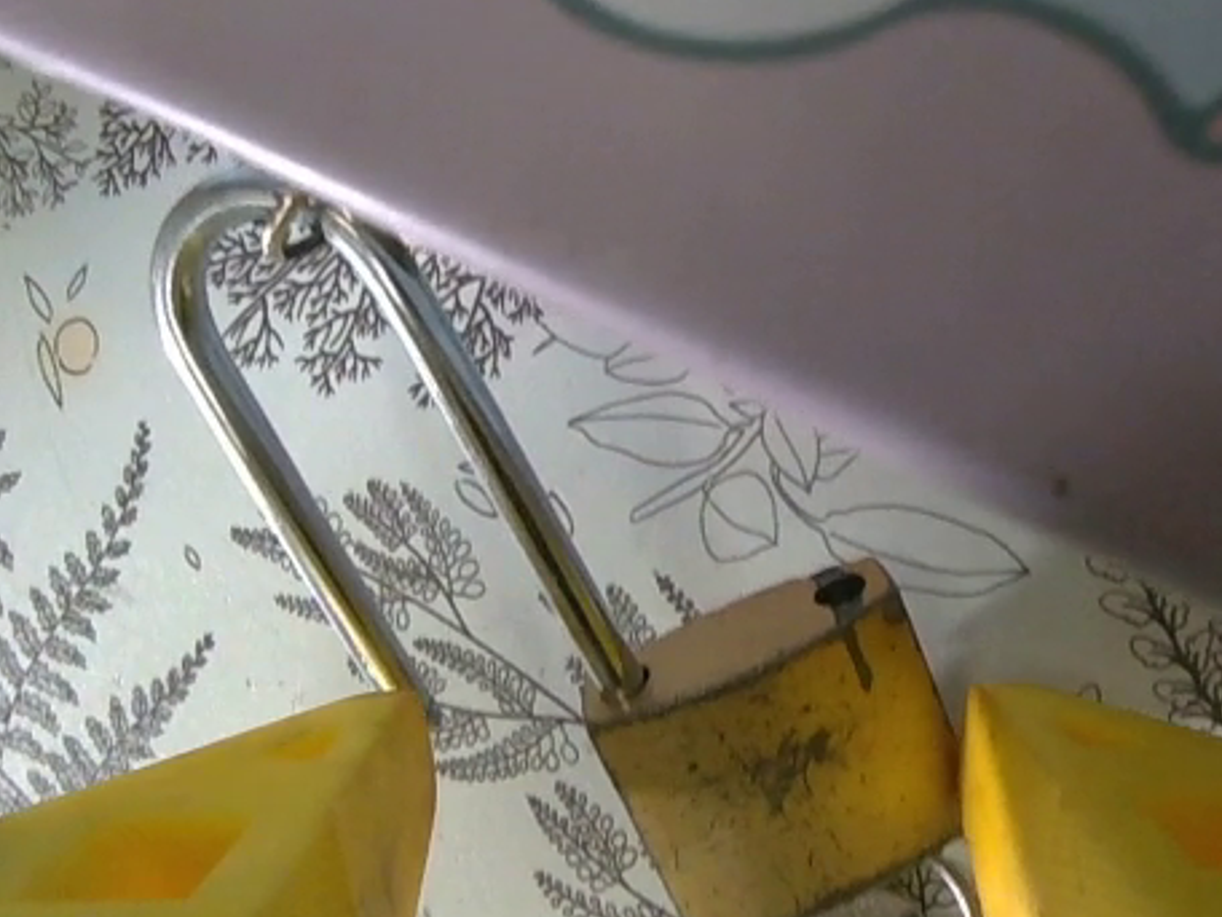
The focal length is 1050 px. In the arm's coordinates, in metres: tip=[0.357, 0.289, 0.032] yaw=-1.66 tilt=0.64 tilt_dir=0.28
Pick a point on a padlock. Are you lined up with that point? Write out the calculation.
Padlock: at (770, 757)
Where the gripper would land if lowered straight down: (696, 738)
Error right in the image ≈ 0.007 m
Error up in the image ≈ -0.001 m
Image right, in the arm's axes = (cos(yaw), sin(yaw)) = (cos(-1.66), sin(-1.66)) = (-0.089, -0.996)
Image up, in the arm's axes = (-sin(yaw), cos(yaw)) = (0.996, -0.089)
Move = error right · image right + error up · image up = 0.007 · (-0.089, -0.996) + (-0.001) · (0.996, -0.089) = (-0.002, -0.007) m
Target = tip + move = (0.357, 0.289) + (-0.002, -0.007) = (0.355, 0.282) m
Length of the move = √((-0.002)² + (-0.007)²) = 0.007 m
Lined up (within 0.02 m)? 0.007 < 0.02, so yes
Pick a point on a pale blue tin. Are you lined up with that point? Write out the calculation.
Pale blue tin: at (891, 180)
Where the gripper would land if lowered straight down: (696, 738)
Error right in the image ≈ 0.023 m
Error up in the image ≈ 0.032 m
Image right, in the arm's axes = (cos(yaw), sin(yaw)) = (cos(-1.66), sin(-1.66)) = (-0.089, -0.996)
Image up, in the arm's axes = (-sin(yaw), cos(yaw)) = (0.996, -0.089)
Move = error right · image right + error up · image up = 0.023 · (-0.089, -0.996) + 0.032 · (0.996, -0.089) = (0.030, -0.026) m
Target = tip + move = (0.357, 0.289) + (0.030, -0.026) = (0.387, 0.263) m
Length of the move = √(0.030² + (-0.026)²) = 0.040 m
Lined up (within 0.02 m)? 0.040 ≥ 0.02, so no
